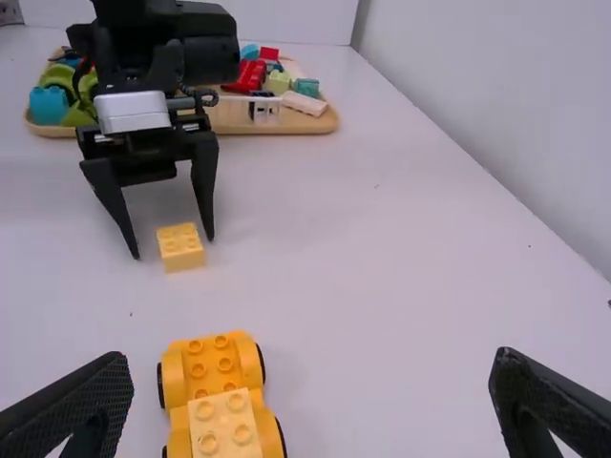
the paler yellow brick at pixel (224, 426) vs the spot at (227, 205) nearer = the paler yellow brick at pixel (224, 426)
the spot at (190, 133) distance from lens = 29.8 centimeters
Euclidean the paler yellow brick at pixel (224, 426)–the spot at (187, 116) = 22.6 centimeters
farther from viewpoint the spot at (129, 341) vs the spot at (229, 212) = the spot at (229, 212)
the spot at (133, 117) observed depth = 22.7 centimeters
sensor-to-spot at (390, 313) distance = 30.0 centimeters
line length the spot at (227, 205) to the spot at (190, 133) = 8.9 centimeters
